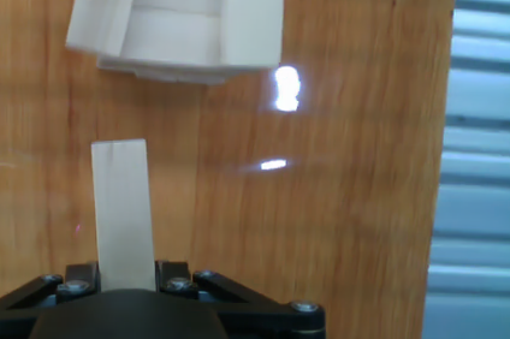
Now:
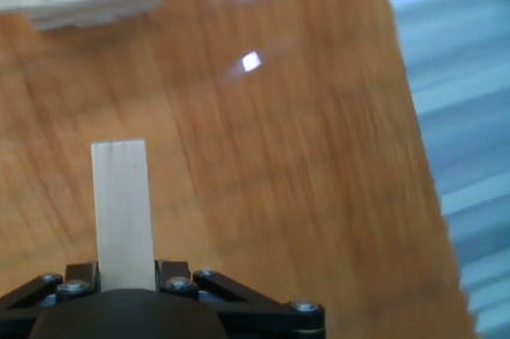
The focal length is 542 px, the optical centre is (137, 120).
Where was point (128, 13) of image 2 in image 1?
[188, 80]
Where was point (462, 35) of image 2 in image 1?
[500, 218]
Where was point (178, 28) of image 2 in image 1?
[230, 110]
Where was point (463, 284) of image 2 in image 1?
out of view
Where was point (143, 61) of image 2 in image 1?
[185, 129]
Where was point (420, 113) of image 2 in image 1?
[432, 278]
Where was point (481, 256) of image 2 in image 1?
out of view
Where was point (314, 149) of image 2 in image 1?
[317, 274]
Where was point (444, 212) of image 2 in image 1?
out of view
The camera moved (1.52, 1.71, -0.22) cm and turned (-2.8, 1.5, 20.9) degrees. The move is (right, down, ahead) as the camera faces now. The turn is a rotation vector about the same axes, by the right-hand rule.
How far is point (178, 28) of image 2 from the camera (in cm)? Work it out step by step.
Same point in image 1: (230, 110)
Lens distortion: small
With the camera's turn undone = (230, 110) rotated by (2.8, -1.5, -20.9) degrees = (202, 54)
Shift in y = 54 − 28 = 26 px
Pixels from centre = 54 − 120 = -66 px
Depth = (focal length × move down − pixels from centre × move ahead) / shift = (542 × 1.71 − (-66) × (-0.22)) / 26 = (926.82 − 14.52) / 26 = 912.3 / 26 = 35.1 cm
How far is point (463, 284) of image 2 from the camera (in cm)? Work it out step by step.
Same point in image 1: out of view, so can't triangulate
Depth ≈ 39.1 cm
